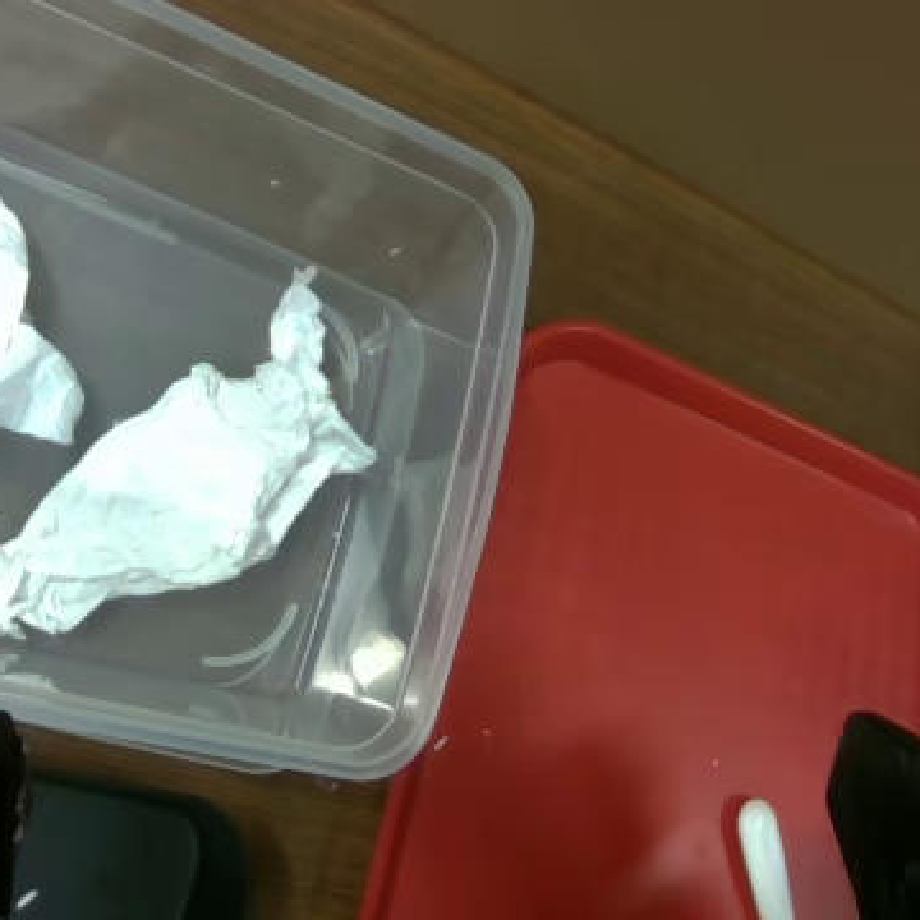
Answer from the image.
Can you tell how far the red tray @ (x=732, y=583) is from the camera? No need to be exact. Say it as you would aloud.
thirty-nine centimetres
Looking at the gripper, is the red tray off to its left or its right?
right
